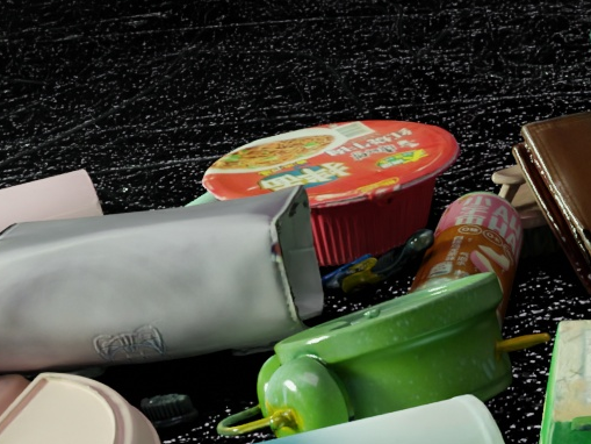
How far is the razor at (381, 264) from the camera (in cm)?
68.0
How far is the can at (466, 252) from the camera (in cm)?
65.6
